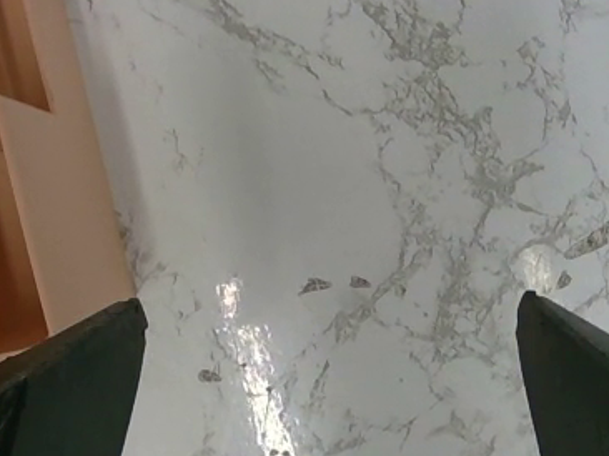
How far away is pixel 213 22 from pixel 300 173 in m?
0.08

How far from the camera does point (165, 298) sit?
0.974 feet

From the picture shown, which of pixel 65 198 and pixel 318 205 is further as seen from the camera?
pixel 318 205

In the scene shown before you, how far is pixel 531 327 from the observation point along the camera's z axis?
13.6 cm

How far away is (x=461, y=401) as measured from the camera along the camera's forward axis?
0.959ft

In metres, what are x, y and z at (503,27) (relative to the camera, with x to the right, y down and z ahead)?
(0.089, -0.090, 0.288)

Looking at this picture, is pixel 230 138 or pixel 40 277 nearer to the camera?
pixel 40 277

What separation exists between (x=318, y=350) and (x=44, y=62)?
0.16 m

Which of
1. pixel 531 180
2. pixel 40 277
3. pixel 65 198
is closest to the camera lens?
pixel 40 277

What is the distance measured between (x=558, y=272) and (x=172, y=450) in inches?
7.59

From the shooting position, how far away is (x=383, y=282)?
293 mm

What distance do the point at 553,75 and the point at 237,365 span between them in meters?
0.19

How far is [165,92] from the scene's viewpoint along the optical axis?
11.60 inches

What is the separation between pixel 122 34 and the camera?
0.29 m

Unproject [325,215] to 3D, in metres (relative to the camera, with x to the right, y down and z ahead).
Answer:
(0.010, -0.006, 0.293)

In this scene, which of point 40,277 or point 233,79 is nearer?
point 40,277

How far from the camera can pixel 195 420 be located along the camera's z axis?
0.30m

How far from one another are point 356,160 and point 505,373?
11.7 cm

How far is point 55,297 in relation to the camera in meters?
0.22

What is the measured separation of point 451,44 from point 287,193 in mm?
99

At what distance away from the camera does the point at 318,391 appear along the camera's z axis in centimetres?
29.5

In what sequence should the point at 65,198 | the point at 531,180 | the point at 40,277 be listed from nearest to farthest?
the point at 40,277 < the point at 65,198 < the point at 531,180

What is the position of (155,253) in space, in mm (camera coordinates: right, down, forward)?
(-67, 12, 297)
